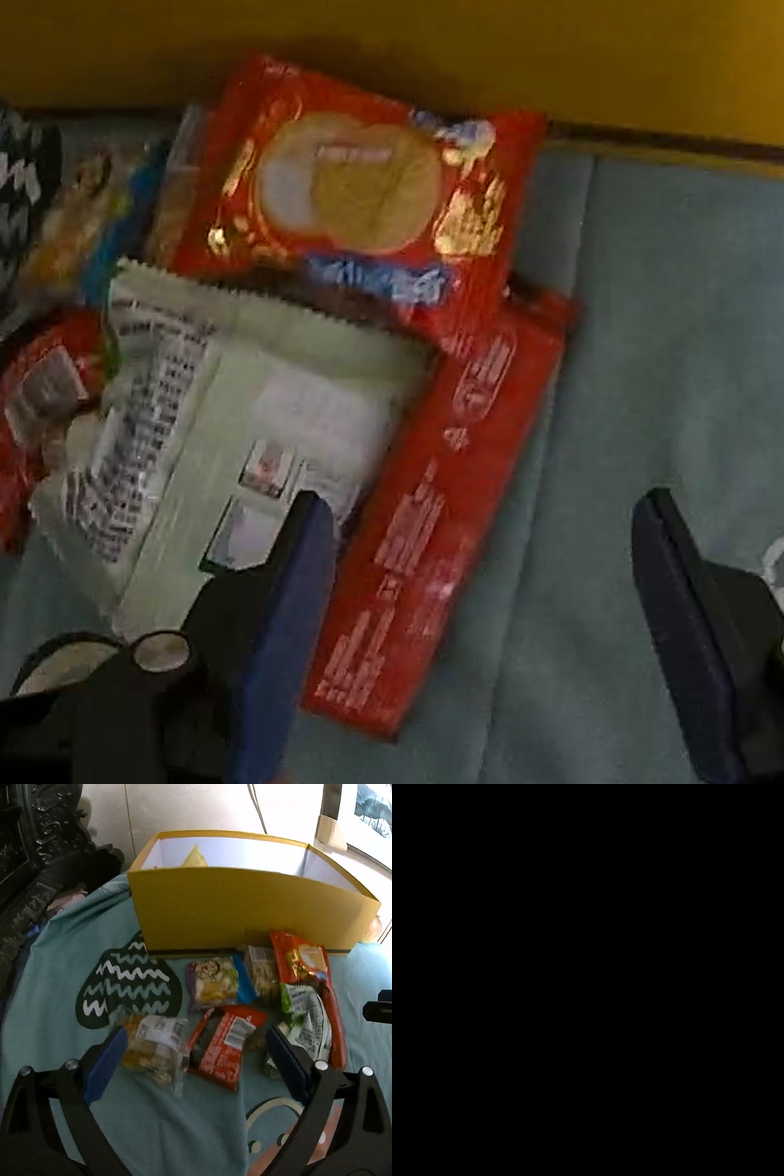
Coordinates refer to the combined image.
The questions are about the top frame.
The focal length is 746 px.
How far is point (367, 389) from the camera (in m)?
0.177
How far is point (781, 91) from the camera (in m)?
0.165
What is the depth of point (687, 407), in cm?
18.5
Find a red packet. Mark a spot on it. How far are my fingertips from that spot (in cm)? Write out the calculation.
Where the fingertips would meet: pixel (493, 526), depth ≈ 12.9 cm
Red packet: pixel (438, 511), depth ≈ 17.0 cm
Ahead = object depth - fingertip depth = 17.0 - 12.9 = 4.1 cm
Right of the fingertips ≈ -1.3 cm
Down from the fingertips ≈ 0.8 cm
Distance = √(ahead² + right² + down²) = √(4.1² + (-1.3)² + 0.8²) = 4.4 cm
